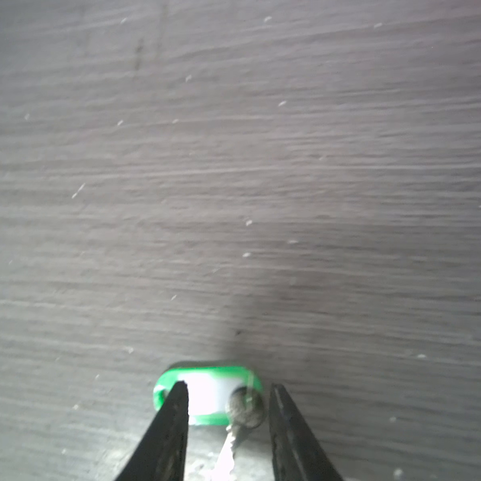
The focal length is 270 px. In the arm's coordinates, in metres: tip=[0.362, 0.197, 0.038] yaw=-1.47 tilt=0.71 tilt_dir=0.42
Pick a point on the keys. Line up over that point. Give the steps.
Keys: pixel (207, 393)
Where the gripper would land: (239, 379)
Gap right in the picture ≈ -0.015 m
Gap up in the picture ≈ -0.006 m
Picture right, in the arm's axes = (cos(yaw), sin(yaw)) = (cos(-1.47), sin(-1.47)) = (0.101, -0.995)
Picture up, in the arm's axes = (-sin(yaw), cos(yaw)) = (0.995, 0.101)
Move = gap right · picture right + gap up · picture up = -0.015 · (0.101, -0.995) + (-0.006) · (0.995, 0.101) = (-0.007, 0.014) m
Target = tip + move = (0.362, 0.197) + (-0.007, 0.014) = (0.355, 0.211) m
Distance to move = √((-0.007)² + 0.014²) = 0.016 m
Lined up to begin with (within 0.02 m)? 0.016 < 0.02, so yes
